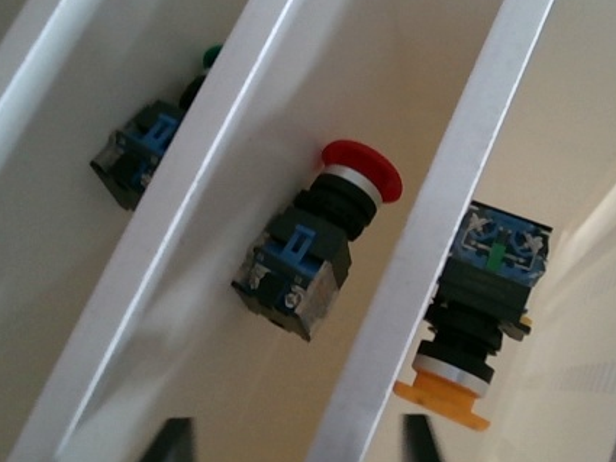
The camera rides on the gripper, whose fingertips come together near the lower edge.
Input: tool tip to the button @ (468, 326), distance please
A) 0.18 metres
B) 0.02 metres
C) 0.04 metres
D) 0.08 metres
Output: D)
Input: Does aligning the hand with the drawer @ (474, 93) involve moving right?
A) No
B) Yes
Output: B)
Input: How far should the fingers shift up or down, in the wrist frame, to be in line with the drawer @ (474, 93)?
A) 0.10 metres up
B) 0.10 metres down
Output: A)
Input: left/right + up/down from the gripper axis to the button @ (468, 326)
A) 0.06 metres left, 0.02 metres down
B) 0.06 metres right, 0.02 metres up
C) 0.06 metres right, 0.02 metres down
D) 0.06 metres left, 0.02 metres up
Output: B)
